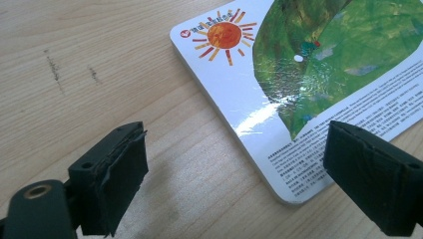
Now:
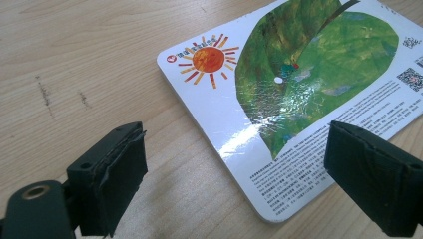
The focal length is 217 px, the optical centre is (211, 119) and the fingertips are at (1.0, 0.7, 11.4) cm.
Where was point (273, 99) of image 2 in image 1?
[292, 78]
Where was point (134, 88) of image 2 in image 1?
[145, 64]
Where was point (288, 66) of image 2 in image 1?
[309, 44]
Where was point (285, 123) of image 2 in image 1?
[305, 103]
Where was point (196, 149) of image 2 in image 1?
[210, 128]
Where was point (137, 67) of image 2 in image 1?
[149, 42]
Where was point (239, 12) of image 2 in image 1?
out of view
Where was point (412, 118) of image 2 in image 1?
out of view
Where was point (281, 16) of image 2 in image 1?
out of view
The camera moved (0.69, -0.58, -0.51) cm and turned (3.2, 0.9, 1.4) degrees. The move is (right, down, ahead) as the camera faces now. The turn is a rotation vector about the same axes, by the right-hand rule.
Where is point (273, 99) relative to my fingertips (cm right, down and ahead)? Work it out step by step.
Match in image 1: (292, 78)
Lens distortion: small
With the camera's turn undone = (292, 78) rotated by (-3.2, -0.9, -1.4) degrees = (287, 89)
Parallax in x = 287 - 273 = 14 px
Pixels from centre = 287 - 211 = 76 px
Depth = (focal length × move right - pixels from centre × move ahead) / parallax = (217 × 0.69 - 76 × (-0.51)) / 14 = (149.73 - (-38.76)) / 14 = 188.49 / 14 = 13.5 cm
Right of the camera = (x - centre x) × depth / focal length = (273 - 211) × 13.5 / 217 = 3.9 cm
Down from the camera = (y - centre y) × depth / focal length = (99 - 119) × 13.5 / 217 = -1.2 cm
From the fingertips = (right, down, depth) - fingertips = (3.9, -1.2, 13.5) - (1.0, 0.7, 11.4) = (2.9, -1.9, 2.1) cm
Is that point where the fingertips would close? no
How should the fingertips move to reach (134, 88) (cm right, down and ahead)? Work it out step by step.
Match in image 1: (145, 64)
Lens distortion: small
With the camera's turn undone = (145, 64) rotated by (-3.2, -0.9, -1.4) degrees = (141, 78)
Parallax in y = 78 - 88 = -10 px
Pixels from centre = 78 - 119 = -41 px
Depth = (focal length × move down - pixels from centre × move ahead) / parallax = (217 × (-0.58) - (-41) × (-0.51)) / (-10) = (-125.86 - 20.91) / (-10) = -146.77 / (-10) = 14.7 cm
Right of the camera = (x - centre x) × depth / focal length = (134 - 211) × 14.7 / 217 = -5.2 cm
Down from the camera = (y - centre y) × depth / focal length = (88 - 119) × 14.7 / 217 = -2.1 cm
From the fingertips = (right, down, depth) - fingertips = (-5.2, -2.1, 14.7) - (1.0, 0.7, 11.4) = (-6.2, -2.8, 3.3) cm
Is that point where the fingertips would close? no
